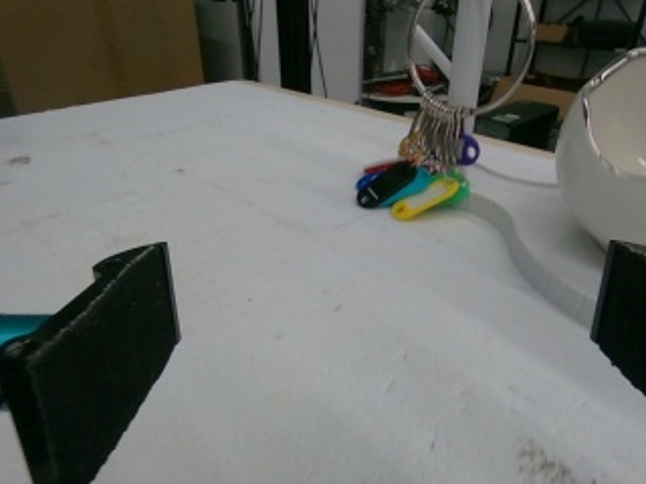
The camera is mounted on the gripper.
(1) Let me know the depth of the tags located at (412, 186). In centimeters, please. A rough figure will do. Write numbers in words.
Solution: thirty centimetres
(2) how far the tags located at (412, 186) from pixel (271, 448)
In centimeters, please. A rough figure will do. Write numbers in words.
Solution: twenty centimetres
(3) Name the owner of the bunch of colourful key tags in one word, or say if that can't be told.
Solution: Unknown
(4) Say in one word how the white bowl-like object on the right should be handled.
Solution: Carefully
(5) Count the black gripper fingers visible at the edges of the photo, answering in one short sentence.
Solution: There are two black gripper fingers.
